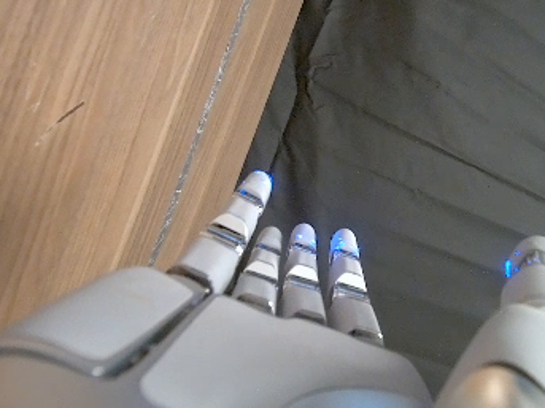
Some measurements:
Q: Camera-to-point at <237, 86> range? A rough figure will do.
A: 49 centimeters
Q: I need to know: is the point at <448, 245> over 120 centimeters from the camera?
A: No
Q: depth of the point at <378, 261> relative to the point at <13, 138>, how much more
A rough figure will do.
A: 45 centimeters
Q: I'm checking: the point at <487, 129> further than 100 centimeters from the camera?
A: No
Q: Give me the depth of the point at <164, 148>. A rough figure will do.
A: 36 centimeters
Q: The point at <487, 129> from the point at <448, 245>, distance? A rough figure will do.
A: 23 centimeters
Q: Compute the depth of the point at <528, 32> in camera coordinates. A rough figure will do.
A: 64 centimeters
